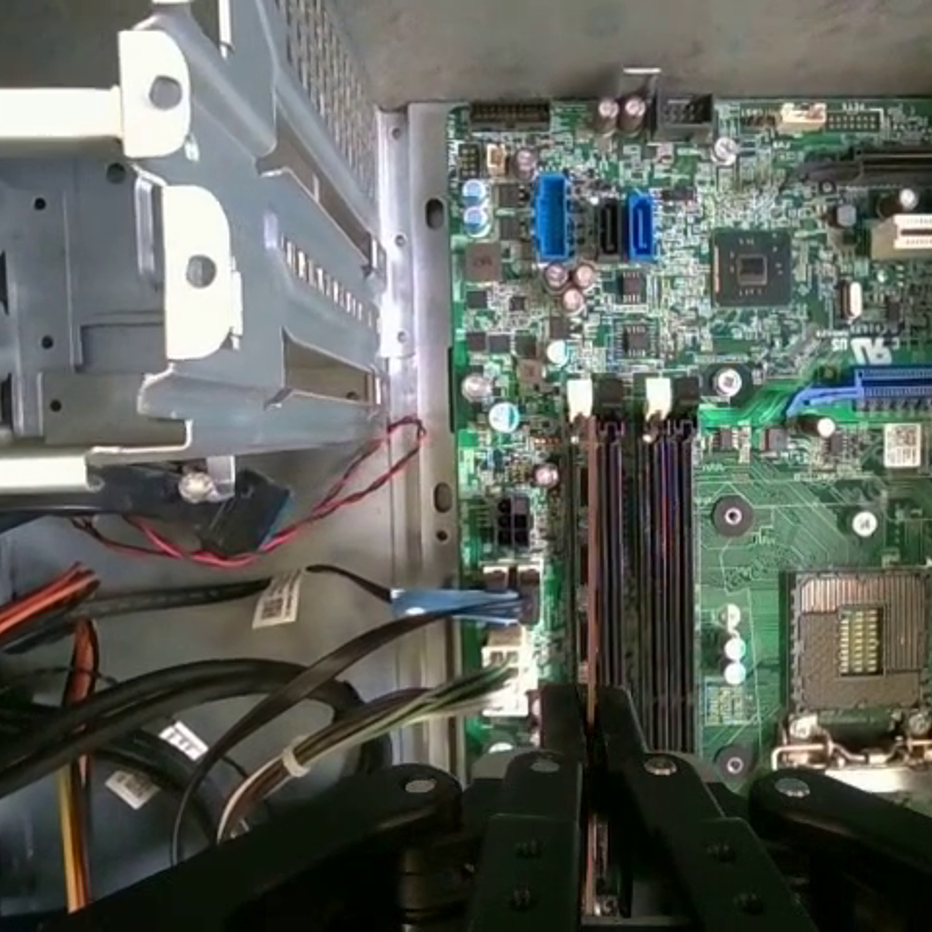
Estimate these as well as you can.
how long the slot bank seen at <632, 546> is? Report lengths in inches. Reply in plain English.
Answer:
Looks like 3.4 inches.
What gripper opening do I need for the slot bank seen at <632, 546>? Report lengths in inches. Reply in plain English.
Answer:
Probably around 1.1 inches.
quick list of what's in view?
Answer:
Green motherboard, metal drive bracket, cables, black gripper
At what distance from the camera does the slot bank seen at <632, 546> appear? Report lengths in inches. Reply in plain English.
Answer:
Close to 8.7 inches.
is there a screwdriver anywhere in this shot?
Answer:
No, I don't see a screwdriver.
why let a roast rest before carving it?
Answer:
Resting lets the juices settle back into the meat so less runs out when you cut it.
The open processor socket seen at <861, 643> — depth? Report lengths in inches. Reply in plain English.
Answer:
9.0 inches from the camera.
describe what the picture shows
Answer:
A black gripper is over the memory slots of a green motherboard inside an open computer case, with bundled cables and a metal bracket on the left.
